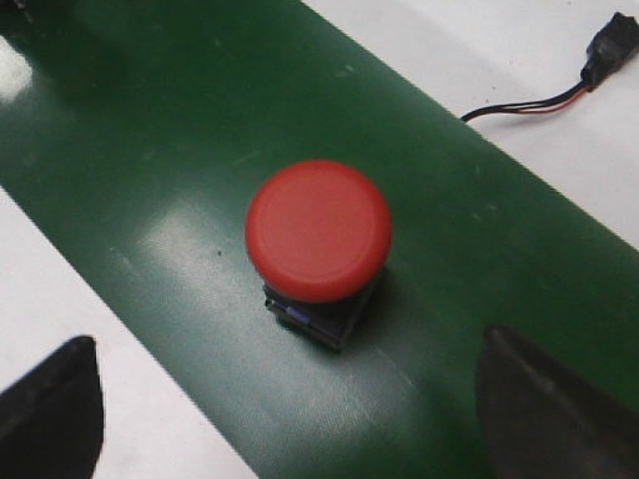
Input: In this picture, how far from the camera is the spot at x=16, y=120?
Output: About 259 millimetres from the camera.
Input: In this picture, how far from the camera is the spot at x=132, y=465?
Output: About 280 millimetres from the camera.
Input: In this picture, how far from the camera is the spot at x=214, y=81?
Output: About 260 millimetres from the camera.
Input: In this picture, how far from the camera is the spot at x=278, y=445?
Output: About 211 millimetres from the camera.
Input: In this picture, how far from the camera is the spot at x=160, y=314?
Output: About 228 millimetres from the camera.
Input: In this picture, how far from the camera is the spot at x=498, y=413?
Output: About 107 millimetres from the camera.
